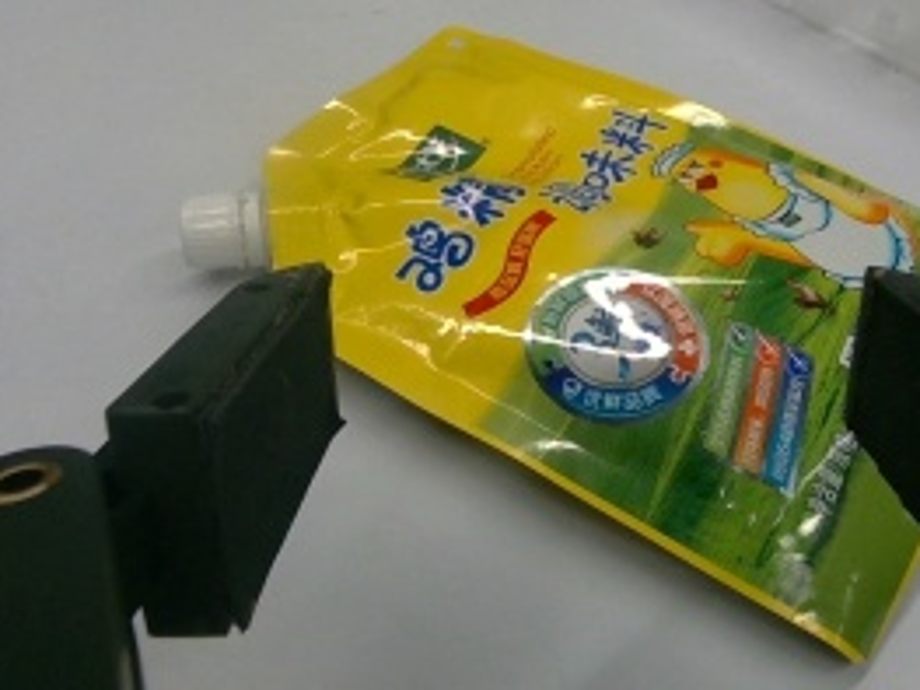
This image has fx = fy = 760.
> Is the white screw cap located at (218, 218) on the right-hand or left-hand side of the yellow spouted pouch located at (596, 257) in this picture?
Left.
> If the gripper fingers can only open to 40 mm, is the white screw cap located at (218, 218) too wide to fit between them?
No.
